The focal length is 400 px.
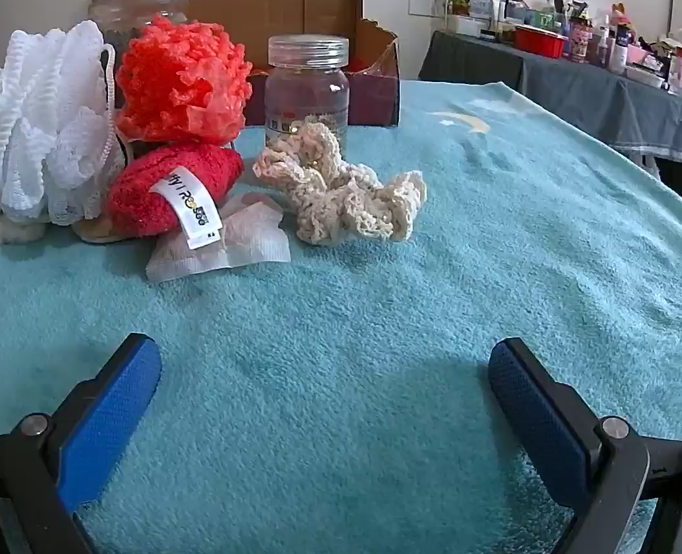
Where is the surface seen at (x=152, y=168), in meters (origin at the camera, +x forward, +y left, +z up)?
(0.125, 0.066, 0.037)

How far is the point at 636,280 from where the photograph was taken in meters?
0.147

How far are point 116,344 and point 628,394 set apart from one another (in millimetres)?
165

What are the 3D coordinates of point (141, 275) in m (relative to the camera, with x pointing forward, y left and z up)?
(0.140, 0.076, -0.001)

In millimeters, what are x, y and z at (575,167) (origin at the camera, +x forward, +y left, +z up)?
(258, -180, 78)

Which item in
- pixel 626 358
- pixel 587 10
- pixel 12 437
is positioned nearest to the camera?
pixel 12 437

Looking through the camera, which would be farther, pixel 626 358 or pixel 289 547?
pixel 626 358

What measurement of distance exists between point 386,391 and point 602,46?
1465 millimetres

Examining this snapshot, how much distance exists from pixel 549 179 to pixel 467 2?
4.195 feet

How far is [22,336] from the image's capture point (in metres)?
0.107

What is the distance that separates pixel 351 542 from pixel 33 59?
200 mm

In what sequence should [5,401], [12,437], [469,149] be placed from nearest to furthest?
1. [12,437]
2. [5,401]
3. [469,149]

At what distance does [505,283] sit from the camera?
146 mm

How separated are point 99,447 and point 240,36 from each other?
20.75 inches

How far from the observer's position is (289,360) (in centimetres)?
11.4

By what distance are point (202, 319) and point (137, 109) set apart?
8.0 centimetres

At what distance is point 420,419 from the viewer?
100 mm

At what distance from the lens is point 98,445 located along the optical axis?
6.9cm

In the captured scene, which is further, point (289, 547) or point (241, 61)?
point (241, 61)

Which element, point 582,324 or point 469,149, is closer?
point 582,324

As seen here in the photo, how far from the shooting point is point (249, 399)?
0.335 ft

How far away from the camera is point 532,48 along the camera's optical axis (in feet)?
2.971

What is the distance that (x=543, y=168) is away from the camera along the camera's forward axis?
25.1 cm
